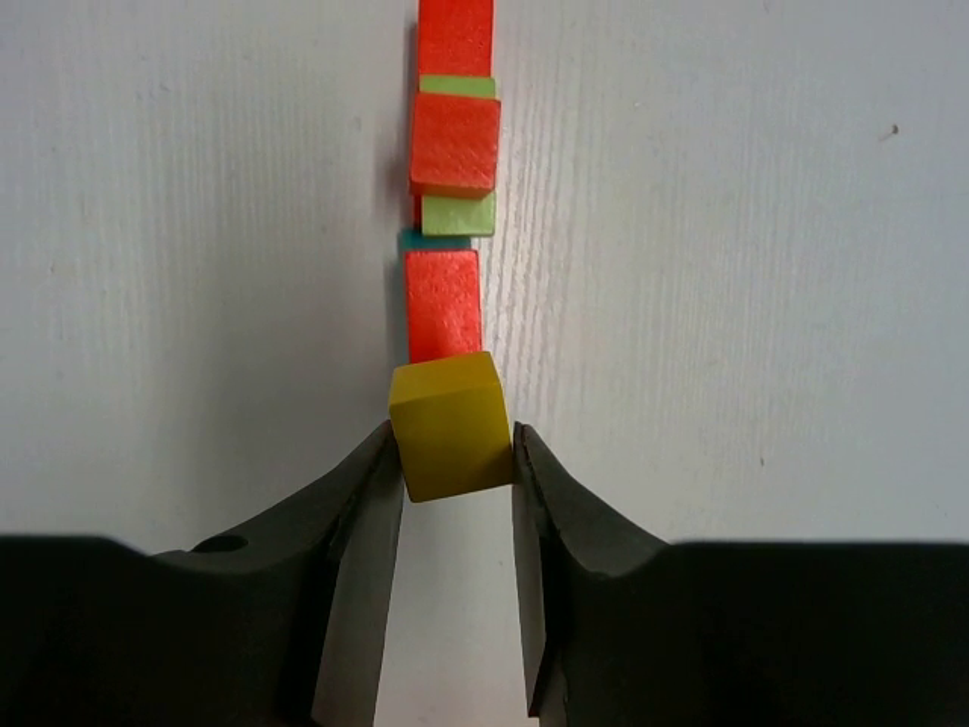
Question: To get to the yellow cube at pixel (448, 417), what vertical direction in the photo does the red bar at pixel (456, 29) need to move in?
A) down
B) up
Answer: A

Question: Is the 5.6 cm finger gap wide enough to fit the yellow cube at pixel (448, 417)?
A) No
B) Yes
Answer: B

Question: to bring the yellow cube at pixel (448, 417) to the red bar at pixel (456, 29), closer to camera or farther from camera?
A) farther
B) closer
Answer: A

